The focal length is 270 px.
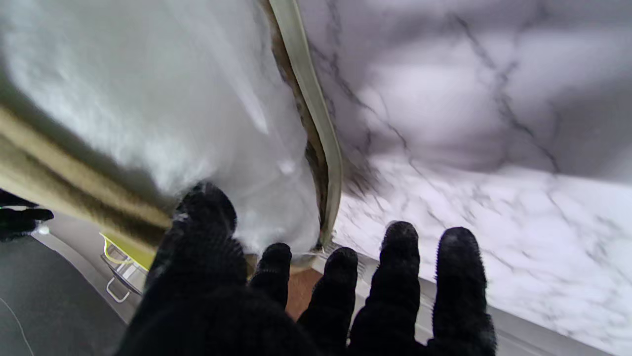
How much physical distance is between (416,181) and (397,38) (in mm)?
116

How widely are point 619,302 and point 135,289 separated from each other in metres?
0.777

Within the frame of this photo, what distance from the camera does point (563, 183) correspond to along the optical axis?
14.1cm

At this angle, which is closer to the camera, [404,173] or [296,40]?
[296,40]

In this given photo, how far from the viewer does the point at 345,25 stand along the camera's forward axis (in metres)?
0.124

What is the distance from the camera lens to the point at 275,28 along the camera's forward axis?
0.135m

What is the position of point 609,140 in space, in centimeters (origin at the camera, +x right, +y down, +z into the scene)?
(12.6, -2.1, 11.1)

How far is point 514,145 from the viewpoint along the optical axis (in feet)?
0.447

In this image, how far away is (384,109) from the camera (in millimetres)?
158

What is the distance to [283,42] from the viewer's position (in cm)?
14.4

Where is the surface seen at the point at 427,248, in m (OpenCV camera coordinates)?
(0.137, 0.070, 0.316)

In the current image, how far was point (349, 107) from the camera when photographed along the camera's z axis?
0.170 metres

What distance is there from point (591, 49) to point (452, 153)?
7.8cm

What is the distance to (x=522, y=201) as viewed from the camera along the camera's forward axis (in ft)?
0.554

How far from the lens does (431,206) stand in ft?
0.745

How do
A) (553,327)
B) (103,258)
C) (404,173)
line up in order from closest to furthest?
(404,173) < (553,327) < (103,258)

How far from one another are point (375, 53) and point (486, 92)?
0.053 meters

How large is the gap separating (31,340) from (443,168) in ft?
3.013

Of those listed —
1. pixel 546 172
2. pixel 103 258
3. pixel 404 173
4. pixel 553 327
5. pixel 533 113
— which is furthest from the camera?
pixel 103 258

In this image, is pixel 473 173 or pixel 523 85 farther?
pixel 473 173

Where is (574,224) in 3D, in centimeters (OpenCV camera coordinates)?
(16.4, 2.2, 16.5)

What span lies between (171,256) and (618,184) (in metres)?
0.193
